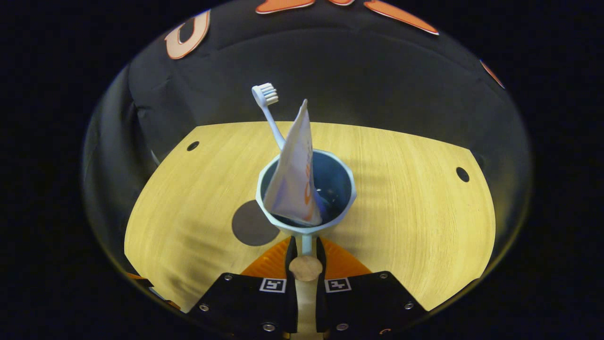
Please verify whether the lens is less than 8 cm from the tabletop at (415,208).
No.

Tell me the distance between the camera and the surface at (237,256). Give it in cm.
Approximately 17.5 cm.

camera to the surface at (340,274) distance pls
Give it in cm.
Approximately 7.1 cm.

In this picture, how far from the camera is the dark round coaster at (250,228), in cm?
Approximately 20.4 cm.

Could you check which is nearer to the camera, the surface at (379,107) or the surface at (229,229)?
The surface at (229,229).

